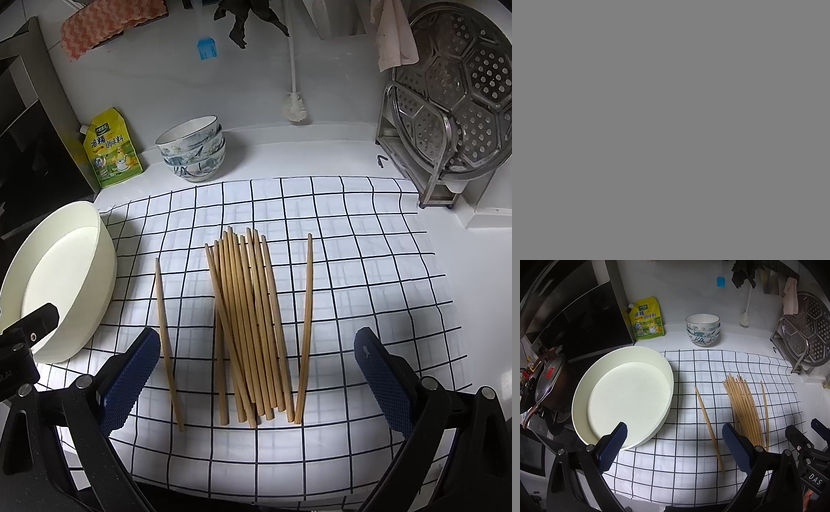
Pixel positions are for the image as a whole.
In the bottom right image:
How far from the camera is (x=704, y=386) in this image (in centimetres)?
31.9

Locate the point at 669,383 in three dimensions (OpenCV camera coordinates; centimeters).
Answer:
(-1.4, -1.5, 29.3)

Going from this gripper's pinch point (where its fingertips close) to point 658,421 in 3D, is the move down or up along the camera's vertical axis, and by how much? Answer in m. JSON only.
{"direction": "down", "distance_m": 0.020}

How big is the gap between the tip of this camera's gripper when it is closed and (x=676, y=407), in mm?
167

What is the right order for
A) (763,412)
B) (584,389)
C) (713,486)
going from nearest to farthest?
(713,486)
(763,412)
(584,389)

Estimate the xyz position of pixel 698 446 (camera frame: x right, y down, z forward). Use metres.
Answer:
(0.054, 0.127, 0.241)

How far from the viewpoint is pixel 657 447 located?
248 millimetres

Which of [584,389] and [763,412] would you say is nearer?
[763,412]

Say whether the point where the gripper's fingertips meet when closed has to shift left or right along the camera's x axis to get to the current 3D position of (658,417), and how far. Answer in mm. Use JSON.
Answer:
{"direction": "left", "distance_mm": 37}

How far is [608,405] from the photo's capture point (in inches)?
11.37

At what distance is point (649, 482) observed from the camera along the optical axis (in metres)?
0.202

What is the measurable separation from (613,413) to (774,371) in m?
0.540

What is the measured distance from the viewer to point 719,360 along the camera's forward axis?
0.356 metres

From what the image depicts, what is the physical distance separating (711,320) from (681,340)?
0.472 ft

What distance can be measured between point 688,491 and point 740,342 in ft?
1.756

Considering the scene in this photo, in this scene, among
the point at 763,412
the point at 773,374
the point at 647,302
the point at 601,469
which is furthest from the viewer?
the point at 647,302

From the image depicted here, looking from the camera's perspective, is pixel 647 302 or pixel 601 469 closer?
pixel 601 469

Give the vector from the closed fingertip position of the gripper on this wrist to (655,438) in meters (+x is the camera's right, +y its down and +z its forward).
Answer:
(-0.045, 0.078, 0.130)

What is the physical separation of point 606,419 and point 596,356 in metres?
0.360

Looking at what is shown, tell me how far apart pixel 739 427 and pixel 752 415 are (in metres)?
0.049

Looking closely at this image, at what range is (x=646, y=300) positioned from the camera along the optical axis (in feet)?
1.159

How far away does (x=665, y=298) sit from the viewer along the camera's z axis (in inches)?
13.83

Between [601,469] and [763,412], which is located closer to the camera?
[601,469]

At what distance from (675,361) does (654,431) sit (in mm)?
241

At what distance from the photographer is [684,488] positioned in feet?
0.626

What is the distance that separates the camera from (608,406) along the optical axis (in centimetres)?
28.8

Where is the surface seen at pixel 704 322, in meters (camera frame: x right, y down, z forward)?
(0.108, -0.245, 0.376)
